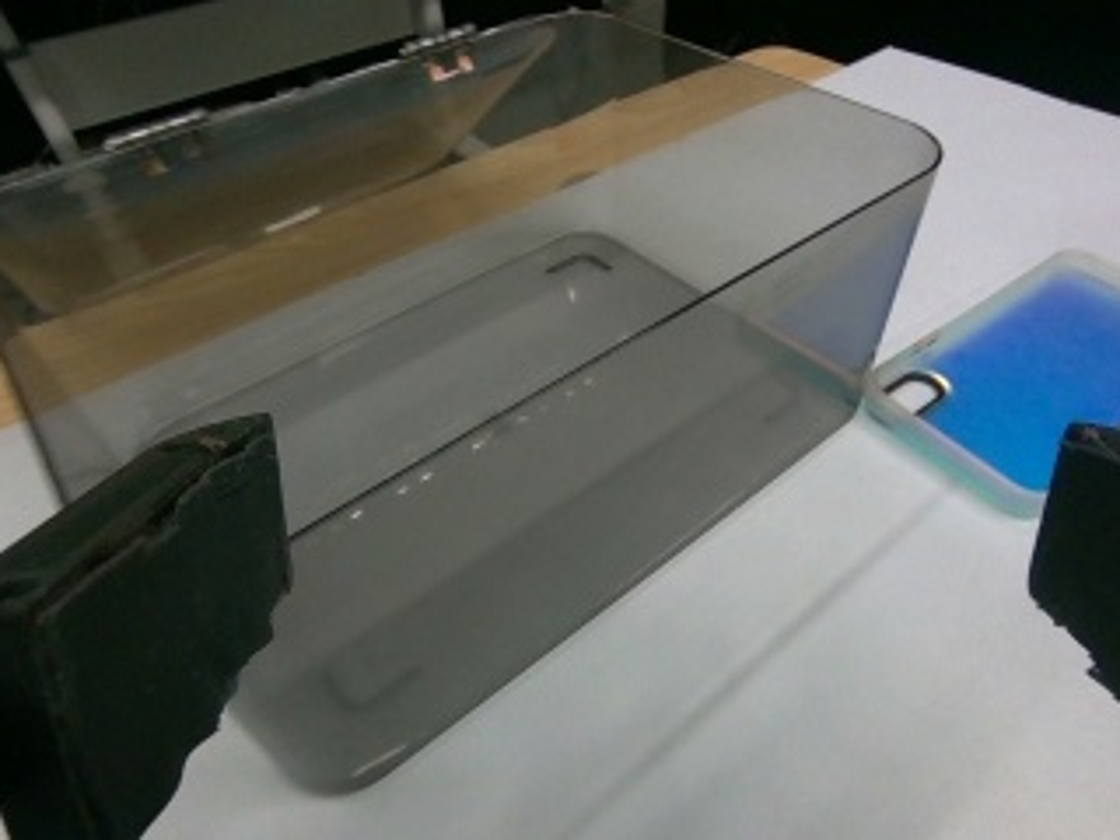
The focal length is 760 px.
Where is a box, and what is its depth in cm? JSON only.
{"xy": [523, 257], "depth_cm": 35.2}
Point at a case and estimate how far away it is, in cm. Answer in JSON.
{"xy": [1086, 348], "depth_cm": 29.5}
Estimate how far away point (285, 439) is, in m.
0.28
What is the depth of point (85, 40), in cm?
130.9
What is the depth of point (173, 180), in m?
0.24
